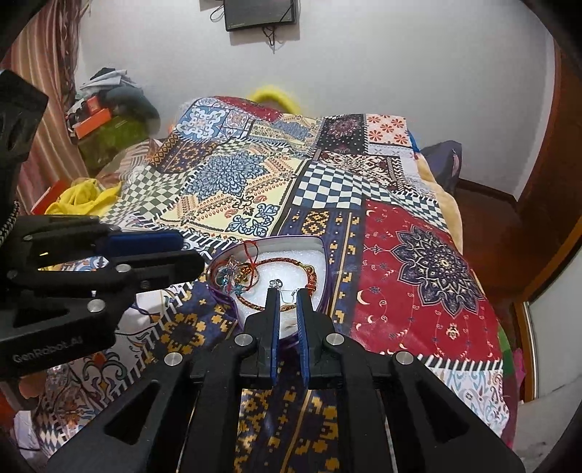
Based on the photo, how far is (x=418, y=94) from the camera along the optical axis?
948 mm

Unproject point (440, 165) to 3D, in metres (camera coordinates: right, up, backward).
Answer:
(0.902, 0.435, -1.014)

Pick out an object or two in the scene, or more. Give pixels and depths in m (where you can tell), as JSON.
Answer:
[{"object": "heart-shaped tin", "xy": [323, 250], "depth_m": 0.185}, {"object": "bedspread", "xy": [418, 262], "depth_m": 0.189}, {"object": "silver earring", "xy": [277, 283]}, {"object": "dark screen", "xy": [260, 13]}, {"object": "red braided bracelet", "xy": [284, 260]}]

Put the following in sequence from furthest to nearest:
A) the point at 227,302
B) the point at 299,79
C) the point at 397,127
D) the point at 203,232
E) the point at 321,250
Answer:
1. the point at 299,79
2. the point at 397,127
3. the point at 203,232
4. the point at 321,250
5. the point at 227,302

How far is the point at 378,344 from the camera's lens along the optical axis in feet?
0.462

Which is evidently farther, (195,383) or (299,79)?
(299,79)

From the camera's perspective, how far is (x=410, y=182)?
0.421m

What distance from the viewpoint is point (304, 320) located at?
0.303ft

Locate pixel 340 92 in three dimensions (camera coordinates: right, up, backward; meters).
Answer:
(0.333, 0.870, -1.087)

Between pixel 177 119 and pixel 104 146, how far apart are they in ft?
3.415

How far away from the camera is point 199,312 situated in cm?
18.4

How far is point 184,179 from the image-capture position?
1.151 ft

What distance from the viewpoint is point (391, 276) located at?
0.184 meters

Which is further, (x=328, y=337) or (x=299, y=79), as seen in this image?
(x=299, y=79)

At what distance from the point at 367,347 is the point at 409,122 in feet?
4.756

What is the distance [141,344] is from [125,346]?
17 millimetres

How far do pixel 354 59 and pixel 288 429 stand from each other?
1.445m

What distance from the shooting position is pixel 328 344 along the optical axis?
2.96 inches
